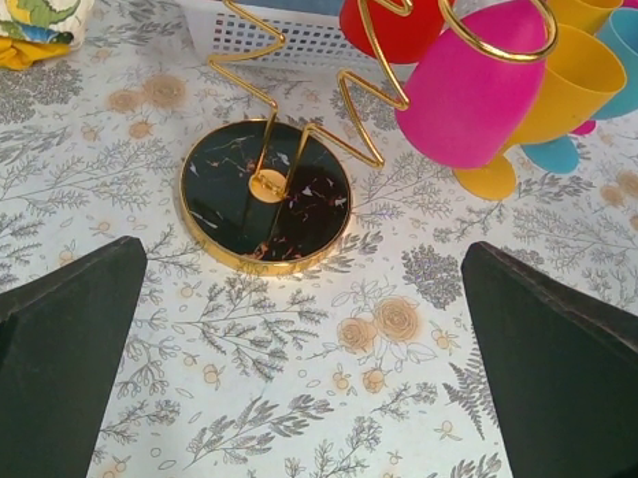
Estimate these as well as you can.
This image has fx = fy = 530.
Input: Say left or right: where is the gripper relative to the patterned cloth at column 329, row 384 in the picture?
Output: left
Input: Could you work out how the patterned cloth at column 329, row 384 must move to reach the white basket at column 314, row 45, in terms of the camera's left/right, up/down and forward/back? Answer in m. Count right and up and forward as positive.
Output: [-0.011, 0.292, 0.128]
